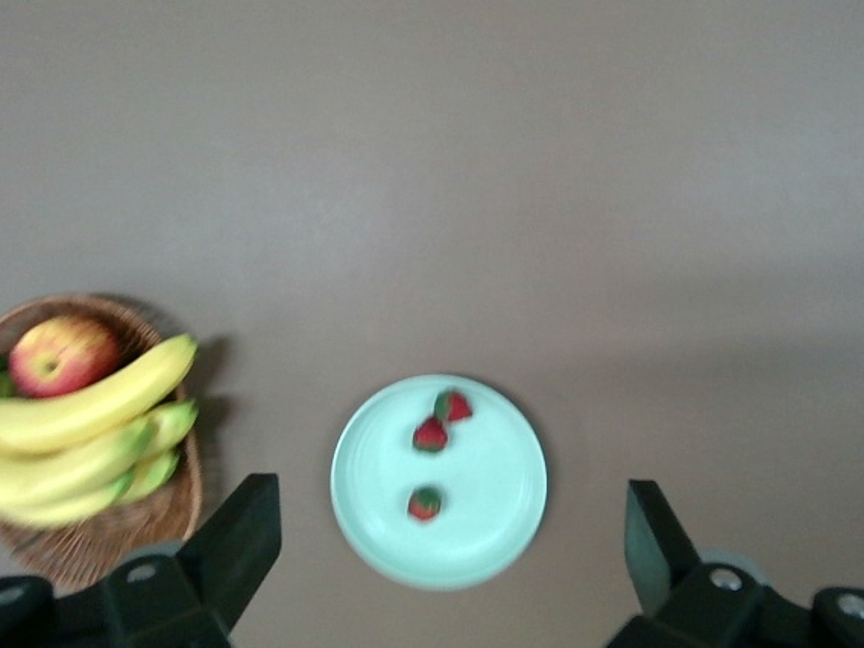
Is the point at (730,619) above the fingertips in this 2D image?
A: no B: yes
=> A
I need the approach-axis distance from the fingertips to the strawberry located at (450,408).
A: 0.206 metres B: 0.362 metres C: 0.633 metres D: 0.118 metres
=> B
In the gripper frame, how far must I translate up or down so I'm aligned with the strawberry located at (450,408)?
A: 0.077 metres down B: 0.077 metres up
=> A
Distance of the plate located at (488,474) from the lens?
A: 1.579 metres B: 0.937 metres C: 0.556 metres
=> C
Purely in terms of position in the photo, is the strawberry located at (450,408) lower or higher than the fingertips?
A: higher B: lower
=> A
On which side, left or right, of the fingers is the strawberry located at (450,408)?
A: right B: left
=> B
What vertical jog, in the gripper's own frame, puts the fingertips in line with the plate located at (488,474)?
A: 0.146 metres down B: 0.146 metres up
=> A
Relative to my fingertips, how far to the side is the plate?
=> 0.007 metres to the right.
